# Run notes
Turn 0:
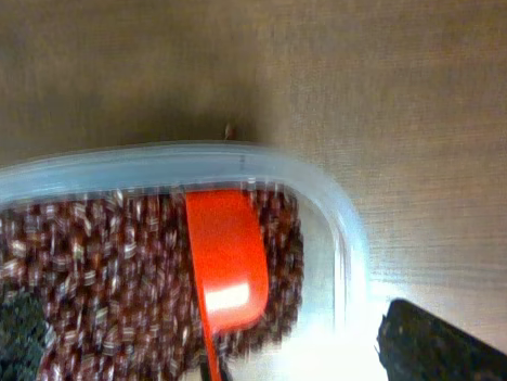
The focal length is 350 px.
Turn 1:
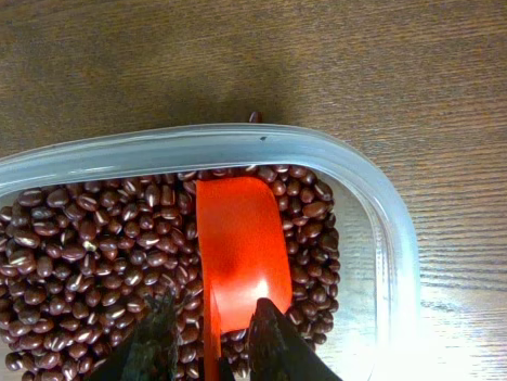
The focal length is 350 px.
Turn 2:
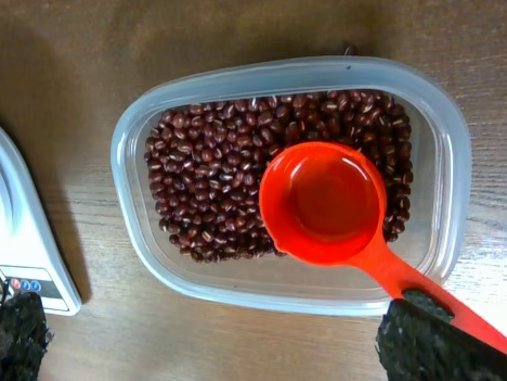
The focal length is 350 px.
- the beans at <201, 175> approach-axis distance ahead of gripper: 10.5 cm
